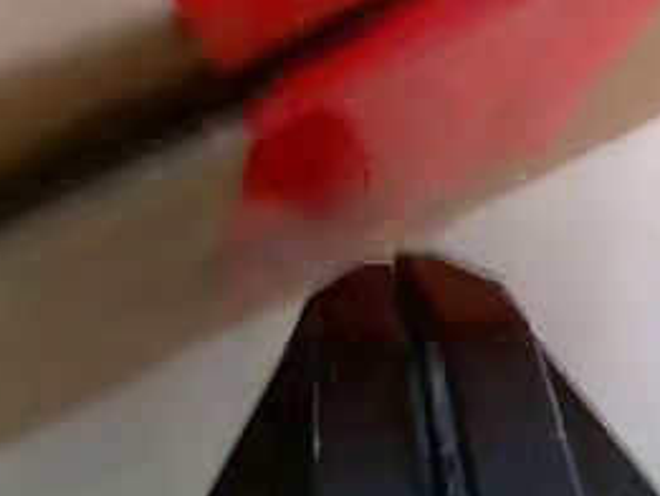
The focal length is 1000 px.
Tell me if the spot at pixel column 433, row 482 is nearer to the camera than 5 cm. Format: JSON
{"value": false}
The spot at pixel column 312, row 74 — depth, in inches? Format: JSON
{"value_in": 2.7}
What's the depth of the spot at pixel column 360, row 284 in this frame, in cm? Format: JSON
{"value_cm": 8.0}
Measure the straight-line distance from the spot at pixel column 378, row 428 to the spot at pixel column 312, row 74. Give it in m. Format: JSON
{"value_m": 0.024}
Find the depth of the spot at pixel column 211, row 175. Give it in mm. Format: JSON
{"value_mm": 71}
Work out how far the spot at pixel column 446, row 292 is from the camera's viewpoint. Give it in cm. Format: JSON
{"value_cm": 7.8}
